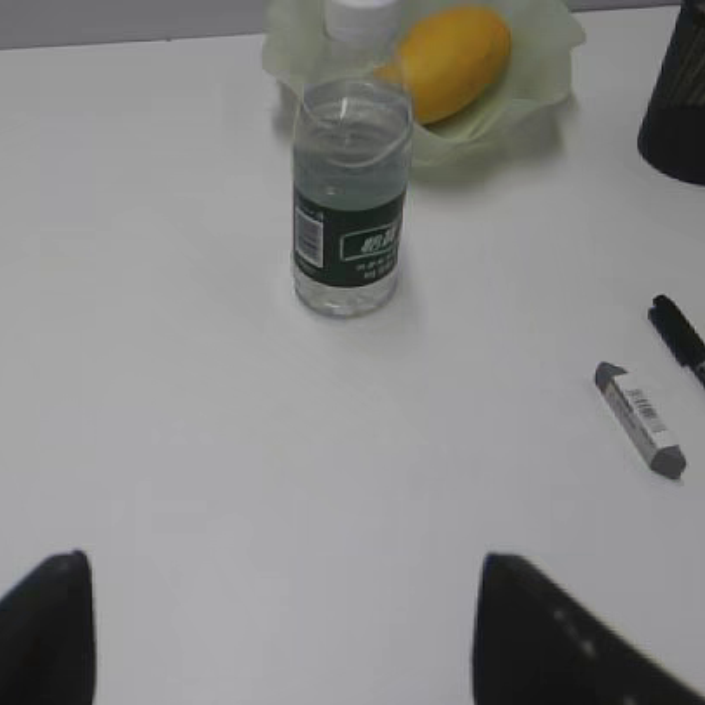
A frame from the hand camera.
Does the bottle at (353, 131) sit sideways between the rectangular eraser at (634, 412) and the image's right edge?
no
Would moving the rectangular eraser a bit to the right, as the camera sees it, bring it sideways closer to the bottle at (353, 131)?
no
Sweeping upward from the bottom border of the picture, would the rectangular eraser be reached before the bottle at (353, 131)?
yes
